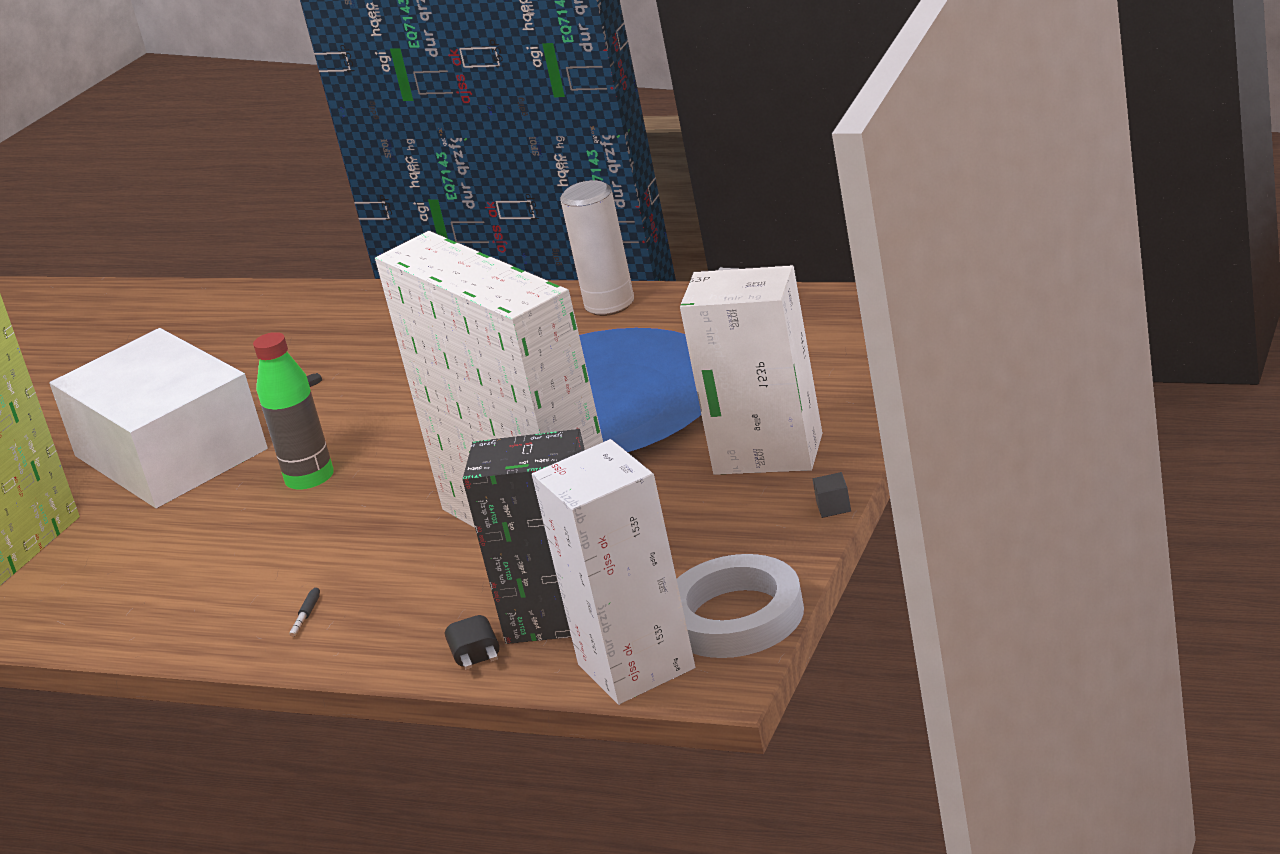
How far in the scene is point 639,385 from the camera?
2393mm

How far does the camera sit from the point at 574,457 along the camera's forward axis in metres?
1.93

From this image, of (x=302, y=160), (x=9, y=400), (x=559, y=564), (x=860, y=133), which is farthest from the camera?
(x=302, y=160)

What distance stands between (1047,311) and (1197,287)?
152.6 centimetres

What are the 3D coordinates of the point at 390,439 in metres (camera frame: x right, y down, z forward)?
(-0.245, 0.012, 2.401)

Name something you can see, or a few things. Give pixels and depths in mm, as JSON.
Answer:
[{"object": "bottle", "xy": [291, 415], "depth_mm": 2308}, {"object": "can", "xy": [597, 247], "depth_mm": 2499}]

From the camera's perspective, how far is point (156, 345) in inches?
97.49

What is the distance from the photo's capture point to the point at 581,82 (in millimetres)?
3584

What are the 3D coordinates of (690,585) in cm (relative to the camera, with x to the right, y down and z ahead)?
(4.2, 13.2, 204.0)

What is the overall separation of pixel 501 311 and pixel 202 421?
494 mm

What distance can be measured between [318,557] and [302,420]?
0.15m

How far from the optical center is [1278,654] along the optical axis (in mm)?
3009

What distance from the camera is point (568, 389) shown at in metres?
2.04

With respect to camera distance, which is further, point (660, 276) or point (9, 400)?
point (660, 276)

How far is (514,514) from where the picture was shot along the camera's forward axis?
78.35 inches

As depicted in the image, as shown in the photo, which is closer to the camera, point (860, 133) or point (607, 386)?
point (860, 133)

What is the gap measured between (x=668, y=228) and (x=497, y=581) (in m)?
2.14

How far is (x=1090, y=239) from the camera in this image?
218.4 centimetres
